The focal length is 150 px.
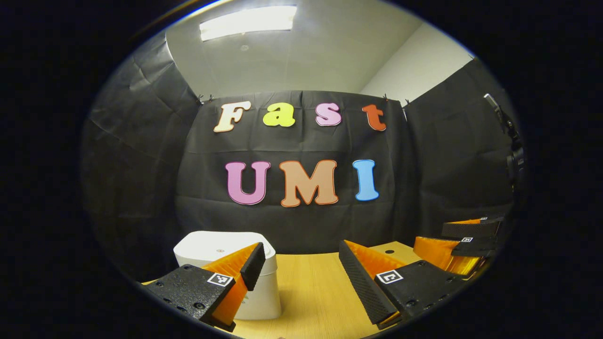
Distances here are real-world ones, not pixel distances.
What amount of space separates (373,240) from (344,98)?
1.174m

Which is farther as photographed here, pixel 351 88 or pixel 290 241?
pixel 351 88

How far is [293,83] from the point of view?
199.7cm

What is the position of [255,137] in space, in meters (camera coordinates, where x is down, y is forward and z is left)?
(-0.236, 0.887, 0.295)

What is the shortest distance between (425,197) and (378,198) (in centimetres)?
33.3

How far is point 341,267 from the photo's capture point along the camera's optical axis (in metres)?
0.498

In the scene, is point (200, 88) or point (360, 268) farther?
point (200, 88)

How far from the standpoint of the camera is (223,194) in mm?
776

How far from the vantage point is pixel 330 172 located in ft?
2.677

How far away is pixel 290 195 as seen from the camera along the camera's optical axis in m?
0.774

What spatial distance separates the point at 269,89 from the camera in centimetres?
208.2

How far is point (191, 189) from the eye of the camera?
788mm

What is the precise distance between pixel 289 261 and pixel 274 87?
2.545 meters

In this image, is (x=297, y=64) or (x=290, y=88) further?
(x=290, y=88)

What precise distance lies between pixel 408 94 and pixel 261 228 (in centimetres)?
172.9

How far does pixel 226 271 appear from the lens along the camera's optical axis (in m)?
0.075

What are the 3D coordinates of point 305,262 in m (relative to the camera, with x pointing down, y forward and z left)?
(0.487, 0.577, -0.020)
